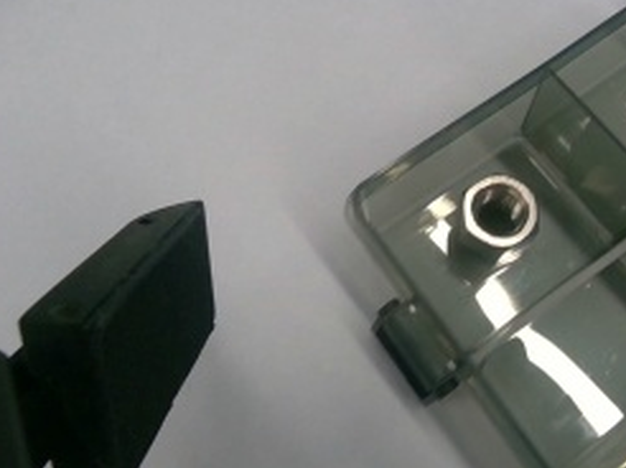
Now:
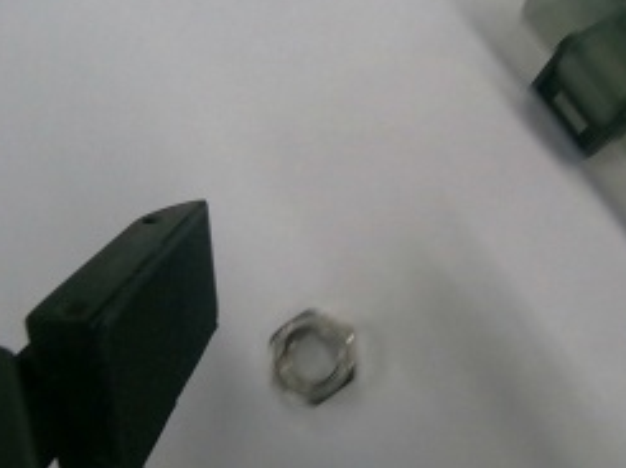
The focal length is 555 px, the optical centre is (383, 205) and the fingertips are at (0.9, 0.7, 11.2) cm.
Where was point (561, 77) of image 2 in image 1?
[388, 337]
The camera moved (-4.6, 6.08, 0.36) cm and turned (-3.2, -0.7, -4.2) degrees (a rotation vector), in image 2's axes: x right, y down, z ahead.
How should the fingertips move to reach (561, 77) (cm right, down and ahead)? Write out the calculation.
Same point in image 1: (388, 337)
Lens distortion: small
Corrected for the turn = (388, 337) rotated by (3.2, 0.7, 4.2) degrees = (386, 305)
Shift in y = 305 - 77 = 228 px
Pixels from centre = 305 - 205 = 100 px
Depth = (focal length * move down - pixels from centre * move ahead) / shift = (555 * 6.08 - 100 * 0.36) / 228 = (3374.4 - 36) / 228 = 3338.4 / 228 = 14.6 cm
Right of the camera = (x - centre x) * depth / focal length = (561 - 383) * 14.6 / 555 = 4.7 cm
Down from the camera = (y - centre y) * depth / focal length = (77 - 205) * 14.6 / 555 = -3.4 cm
From the fingertips = (right, down, depth) - fingertips = (4.7, -3.4, 14.6) - (0.9, 0.7, 11.2) = (3.8, -4.1, 3.4) cm
Between the fingers? no
